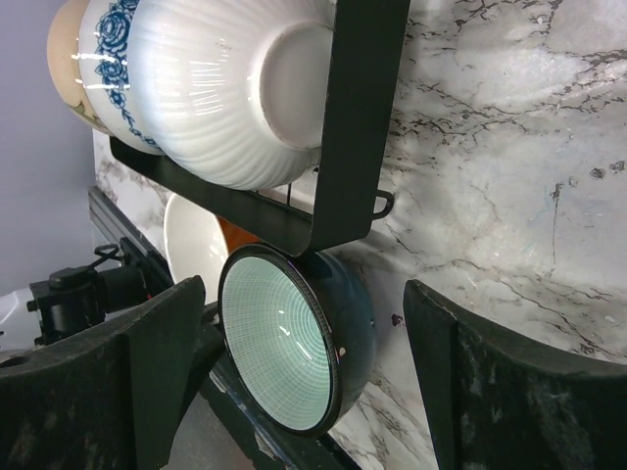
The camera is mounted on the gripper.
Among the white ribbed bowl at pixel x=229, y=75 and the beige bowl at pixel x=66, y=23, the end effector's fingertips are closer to the white ribbed bowl.
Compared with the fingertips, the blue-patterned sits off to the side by 10.8cm to the left.
